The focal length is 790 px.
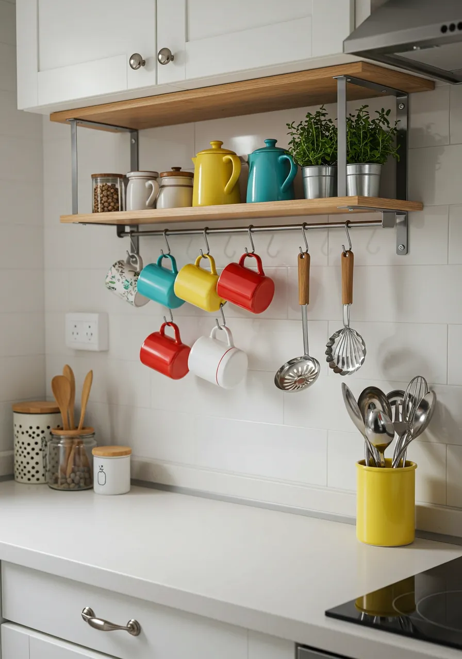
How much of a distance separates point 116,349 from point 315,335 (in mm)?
669

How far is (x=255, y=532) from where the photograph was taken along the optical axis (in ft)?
5.68

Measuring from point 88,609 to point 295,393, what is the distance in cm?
69

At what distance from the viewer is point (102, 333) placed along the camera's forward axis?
228cm

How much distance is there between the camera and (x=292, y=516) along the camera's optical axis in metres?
1.86

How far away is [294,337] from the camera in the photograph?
6.24 feet

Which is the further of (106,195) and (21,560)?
(106,195)

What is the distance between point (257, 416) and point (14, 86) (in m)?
1.22

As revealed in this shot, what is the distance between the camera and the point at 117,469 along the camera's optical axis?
207 centimetres

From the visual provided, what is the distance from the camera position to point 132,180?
1.96 meters

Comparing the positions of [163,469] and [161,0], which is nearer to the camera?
[161,0]

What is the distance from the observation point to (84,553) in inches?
62.7

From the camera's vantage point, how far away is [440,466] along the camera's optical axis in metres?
1.68

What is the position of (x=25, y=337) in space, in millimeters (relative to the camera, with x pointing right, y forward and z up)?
(-625, 2391, -26)

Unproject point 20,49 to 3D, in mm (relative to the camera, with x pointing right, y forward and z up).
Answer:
(-520, 1945, 692)

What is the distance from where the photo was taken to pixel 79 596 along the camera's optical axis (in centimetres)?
158

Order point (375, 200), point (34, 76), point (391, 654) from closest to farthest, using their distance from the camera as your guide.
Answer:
point (391, 654) → point (375, 200) → point (34, 76)

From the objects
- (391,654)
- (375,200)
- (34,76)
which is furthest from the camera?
(34,76)

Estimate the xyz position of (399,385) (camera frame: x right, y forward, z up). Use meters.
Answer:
(0.37, 1.73, -0.12)

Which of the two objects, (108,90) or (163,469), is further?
(163,469)

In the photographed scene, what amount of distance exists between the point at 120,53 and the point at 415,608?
1.29m

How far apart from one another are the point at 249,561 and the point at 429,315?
0.64 m

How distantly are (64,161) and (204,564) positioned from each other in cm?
135
